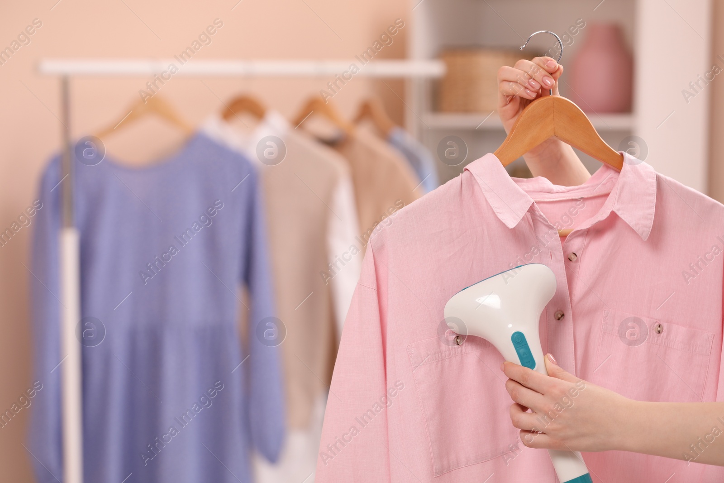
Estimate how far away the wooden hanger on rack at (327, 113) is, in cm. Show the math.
Edge pixels: (293, 120), (353, 129)
Real span ≈ 9.5 cm
Span in pixels = √((353 - 293)² + (129 - 120)²) = 61 px
Focal length ≈ 1680 px
Distance from the camera = focal length · real span / span in pixels = 1680 · 9.5 / 61 = 261.6 cm
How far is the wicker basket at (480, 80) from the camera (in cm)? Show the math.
Edge pixels: (439, 56), (527, 56)
Real span ≈ 16.7 cm
Span in pixels = 527 - 439 = 88 px
Distance from the camera = focal length · real span / span in pixels = 1680 · 16.7 / 88 = 318.8 cm
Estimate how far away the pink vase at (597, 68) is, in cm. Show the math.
Edge pixels: (601, 23), (601, 113)
Real span ≈ 16.4 cm
Span in pixels = 113 - 23 = 90 px
Distance from the camera = focal length · real span / span in pixels = 1680 · 16.4 / 90 = 306.1 cm
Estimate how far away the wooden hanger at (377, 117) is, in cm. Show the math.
Edge pixels: (358, 107), (397, 126)
Real span ≈ 7.4 cm
Span in pixels = √((397 - 358)² + (126 - 107)²) = 43 px
Distance from the camera = focal length · real span / span in pixels = 1680 · 7.4 / 43 = 289.1 cm
